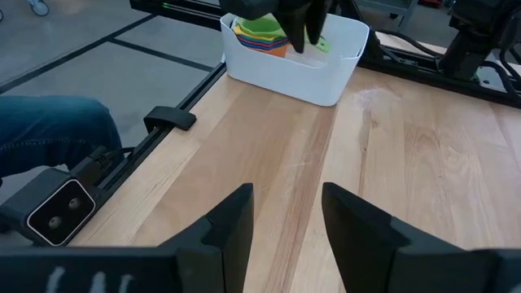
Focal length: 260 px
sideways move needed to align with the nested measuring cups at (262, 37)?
Probably 1.1 cm to the left.

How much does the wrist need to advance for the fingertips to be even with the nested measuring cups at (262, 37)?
30.0 cm forward.

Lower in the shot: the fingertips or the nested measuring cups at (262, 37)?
The fingertips are lower in the shot.

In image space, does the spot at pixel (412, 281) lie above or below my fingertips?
The spot at pixel (412, 281) appears below the fingertips in the photo.

